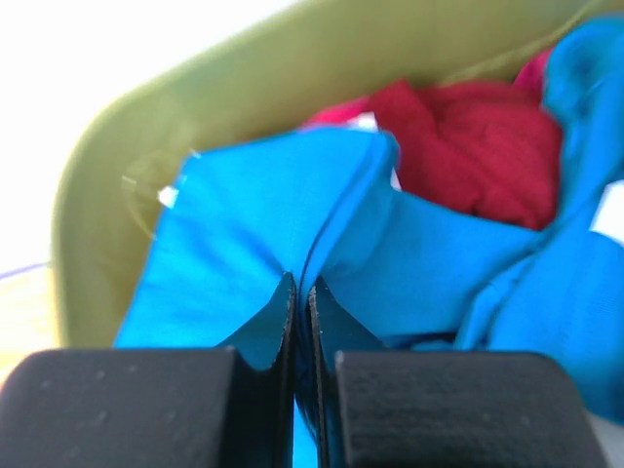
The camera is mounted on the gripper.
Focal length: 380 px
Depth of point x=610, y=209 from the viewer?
I'd say 14.8 cm.
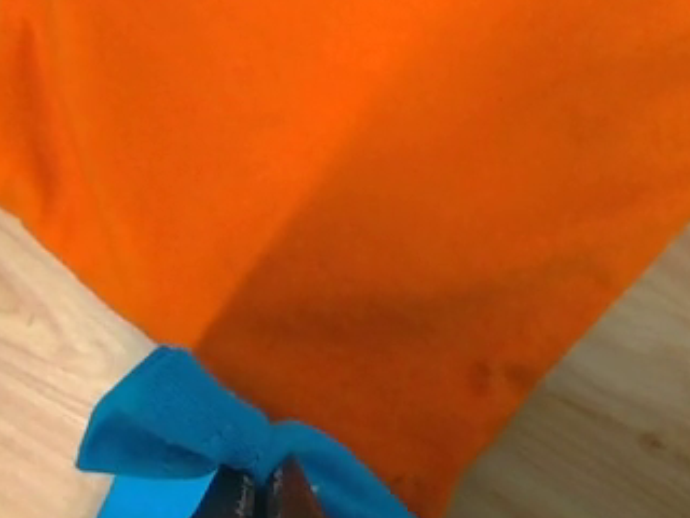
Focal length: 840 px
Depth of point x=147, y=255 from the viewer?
I'd say 23.0 cm.
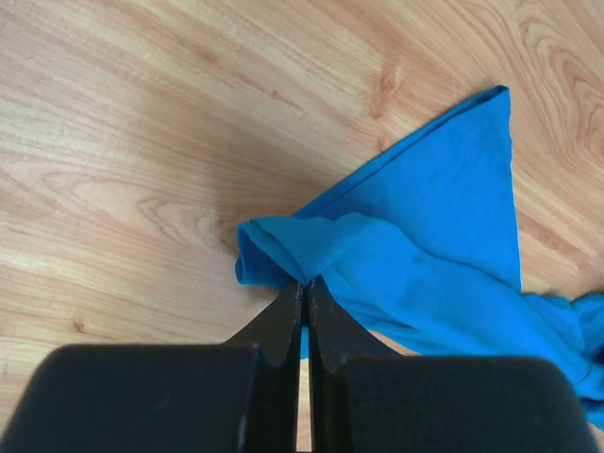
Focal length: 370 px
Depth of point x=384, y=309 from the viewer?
I'd say 25.6 cm.
